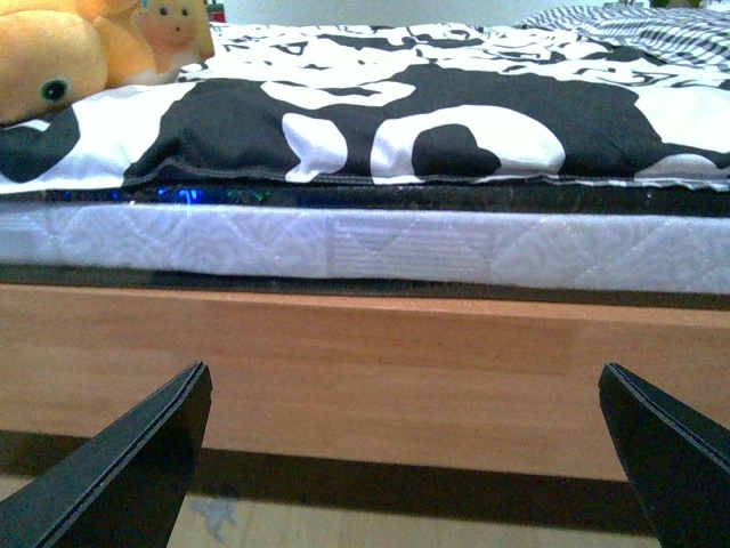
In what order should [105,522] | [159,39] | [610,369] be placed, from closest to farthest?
1. [105,522]
2. [610,369]
3. [159,39]

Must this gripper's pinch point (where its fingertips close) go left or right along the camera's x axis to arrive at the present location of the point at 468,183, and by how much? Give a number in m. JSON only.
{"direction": "right", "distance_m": 0.054}

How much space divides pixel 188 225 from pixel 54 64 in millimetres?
151

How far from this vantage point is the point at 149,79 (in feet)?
1.241

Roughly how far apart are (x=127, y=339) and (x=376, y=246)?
0.652 feet

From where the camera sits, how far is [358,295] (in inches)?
12.13

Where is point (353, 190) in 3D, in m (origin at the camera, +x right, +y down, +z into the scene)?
(-0.007, -0.054, 0.278)

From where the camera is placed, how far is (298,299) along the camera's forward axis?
305 millimetres

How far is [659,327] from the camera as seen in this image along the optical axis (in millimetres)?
281

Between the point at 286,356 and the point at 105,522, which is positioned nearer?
the point at 105,522

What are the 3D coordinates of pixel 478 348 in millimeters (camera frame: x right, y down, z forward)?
(76, 47, 305)

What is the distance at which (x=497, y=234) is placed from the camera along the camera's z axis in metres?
0.280

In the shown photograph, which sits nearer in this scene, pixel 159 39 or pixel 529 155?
pixel 529 155

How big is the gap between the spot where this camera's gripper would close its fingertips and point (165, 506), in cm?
5.1

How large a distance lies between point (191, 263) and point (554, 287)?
244 mm

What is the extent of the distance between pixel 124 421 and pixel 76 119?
314 millimetres

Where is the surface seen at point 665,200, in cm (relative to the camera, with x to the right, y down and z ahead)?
(17.9, -4.7, 26.7)

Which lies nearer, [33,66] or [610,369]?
[610,369]

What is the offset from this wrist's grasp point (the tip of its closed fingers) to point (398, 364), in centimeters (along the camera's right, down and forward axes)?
(1.6, 3.8, 21.8)

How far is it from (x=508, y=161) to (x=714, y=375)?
19.9 cm

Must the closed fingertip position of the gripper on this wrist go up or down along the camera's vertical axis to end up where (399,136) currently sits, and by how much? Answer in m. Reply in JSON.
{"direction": "up", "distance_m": 0.108}

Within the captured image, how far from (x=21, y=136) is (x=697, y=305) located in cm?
46.3

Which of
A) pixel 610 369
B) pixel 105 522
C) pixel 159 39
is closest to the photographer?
pixel 105 522

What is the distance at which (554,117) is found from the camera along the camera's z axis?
11.28 inches

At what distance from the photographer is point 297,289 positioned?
31.1cm

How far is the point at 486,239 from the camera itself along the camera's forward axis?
0.282m

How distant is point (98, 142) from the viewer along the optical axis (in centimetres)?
29.4
